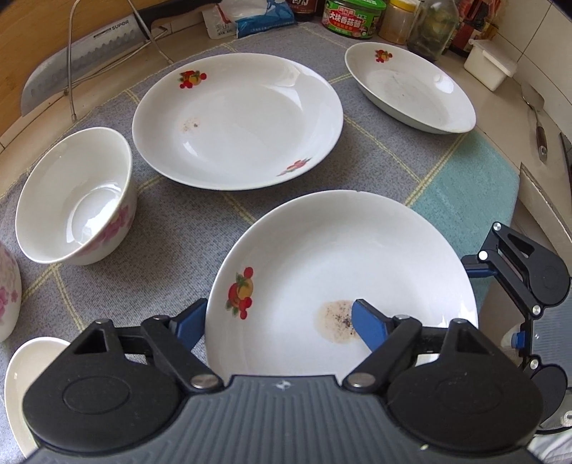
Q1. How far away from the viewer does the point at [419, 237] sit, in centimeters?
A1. 16.7 centimeters

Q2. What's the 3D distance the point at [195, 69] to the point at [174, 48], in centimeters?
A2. 14.1 centimeters

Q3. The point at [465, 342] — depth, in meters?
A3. 0.078 meters

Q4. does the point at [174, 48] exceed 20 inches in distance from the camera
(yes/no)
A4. no

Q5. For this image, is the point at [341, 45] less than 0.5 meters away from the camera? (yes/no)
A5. yes

